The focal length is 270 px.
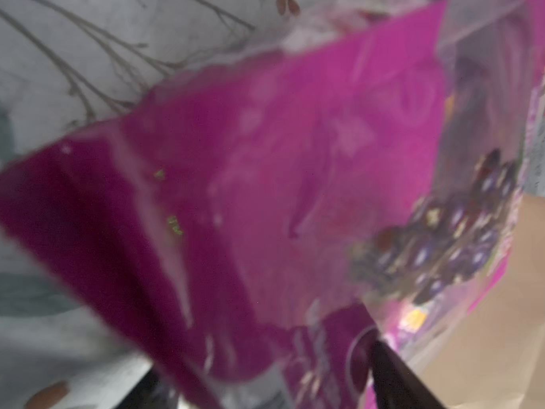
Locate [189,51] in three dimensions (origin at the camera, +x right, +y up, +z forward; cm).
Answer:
(-2.6, 4.5, 8.6)

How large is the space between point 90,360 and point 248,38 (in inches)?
4.47

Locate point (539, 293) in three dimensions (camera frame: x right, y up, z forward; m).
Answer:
(0.237, -0.074, 0.231)

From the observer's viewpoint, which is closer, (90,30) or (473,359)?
(90,30)

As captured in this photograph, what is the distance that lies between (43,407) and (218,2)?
5.17 inches

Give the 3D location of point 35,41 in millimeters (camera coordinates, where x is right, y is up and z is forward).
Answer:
(-57, 37, 66)

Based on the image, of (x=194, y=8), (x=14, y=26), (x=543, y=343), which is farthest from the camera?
(x=543, y=343)

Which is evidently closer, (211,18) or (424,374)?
(211,18)

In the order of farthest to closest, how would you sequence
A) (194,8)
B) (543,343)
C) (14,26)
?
(543,343)
(194,8)
(14,26)

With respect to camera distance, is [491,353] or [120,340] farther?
[491,353]

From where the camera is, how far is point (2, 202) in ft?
0.222

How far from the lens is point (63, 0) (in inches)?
2.63

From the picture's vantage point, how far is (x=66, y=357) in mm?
84

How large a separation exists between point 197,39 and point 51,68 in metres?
0.041

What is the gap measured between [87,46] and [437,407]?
124mm

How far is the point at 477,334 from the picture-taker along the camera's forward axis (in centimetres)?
23.5

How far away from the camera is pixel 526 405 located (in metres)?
0.191

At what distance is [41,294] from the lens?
77mm

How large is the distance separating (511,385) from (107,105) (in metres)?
0.307

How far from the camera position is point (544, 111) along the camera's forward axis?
0.354m

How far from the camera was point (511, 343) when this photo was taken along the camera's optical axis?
0.217m

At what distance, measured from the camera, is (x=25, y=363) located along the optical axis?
78 millimetres
